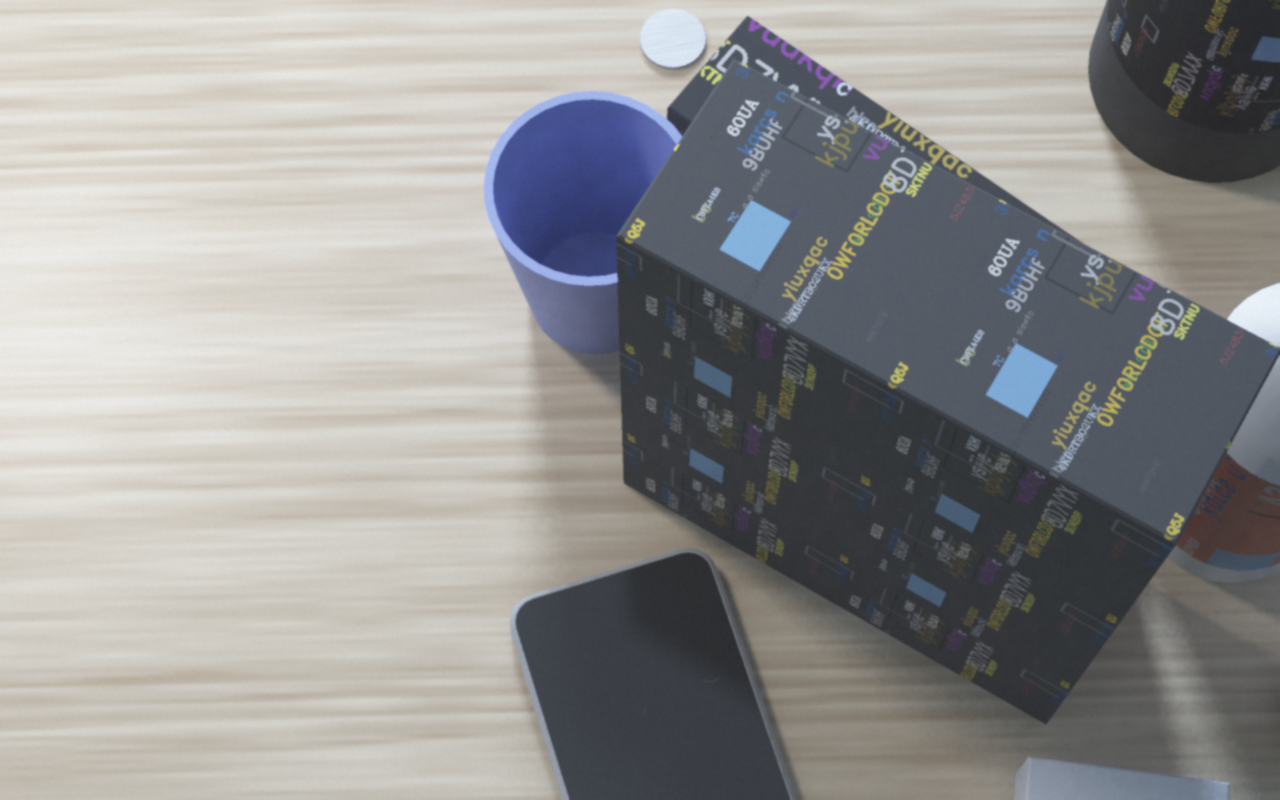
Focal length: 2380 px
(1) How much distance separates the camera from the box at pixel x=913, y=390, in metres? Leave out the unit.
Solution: 0.613
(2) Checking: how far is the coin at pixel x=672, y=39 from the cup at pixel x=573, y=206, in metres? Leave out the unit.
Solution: 0.088
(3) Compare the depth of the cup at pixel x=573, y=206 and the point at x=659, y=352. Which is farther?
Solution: cup at pixel x=573, y=206
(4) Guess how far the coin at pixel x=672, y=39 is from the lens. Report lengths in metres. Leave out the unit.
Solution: 0.883
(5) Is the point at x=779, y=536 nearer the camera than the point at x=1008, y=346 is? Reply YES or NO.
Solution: NO.
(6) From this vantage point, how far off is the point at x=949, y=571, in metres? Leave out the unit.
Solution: 0.714
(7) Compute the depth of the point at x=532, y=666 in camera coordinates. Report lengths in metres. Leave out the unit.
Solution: 0.794
